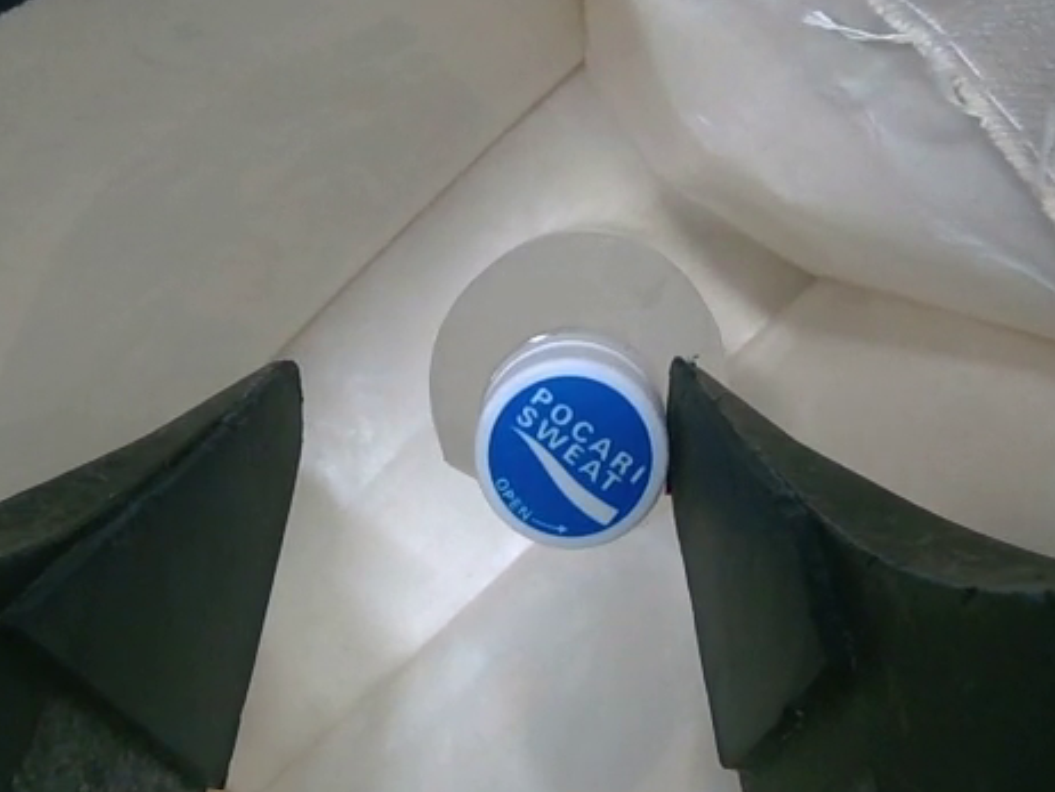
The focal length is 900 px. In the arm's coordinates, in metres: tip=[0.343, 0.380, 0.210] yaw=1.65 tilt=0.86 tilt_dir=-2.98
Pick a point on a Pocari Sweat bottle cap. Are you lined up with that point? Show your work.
Pocari Sweat bottle cap: pixel (572, 425)
Spot straight below the gripper: (478, 384)
Gap right in the image: about 0.016 m
Gap up in the image: about -0.004 m
Image right, in the arm's axes = (cos(yaw), sin(yaw)) = (cos(1.65), sin(1.65)) = (-0.079, 0.997)
Image up, in the arm's axes = (-sin(yaw), cos(yaw)) = (-0.997, -0.079)
Move = gap right * image right + gap up * image up = 0.016 * (-0.079, 0.997) + (-0.004) * (-0.997, -0.079) = (0.003, 0.016) m
Goal = tip + move = (0.343, 0.380) + (0.003, 0.016) = (0.346, 0.396) m
Distance to move = sqrt(0.003^2 + 0.016^2) = 0.016 m
Lined up (within 0.02 m)? 0.016 < 0.02, so yes
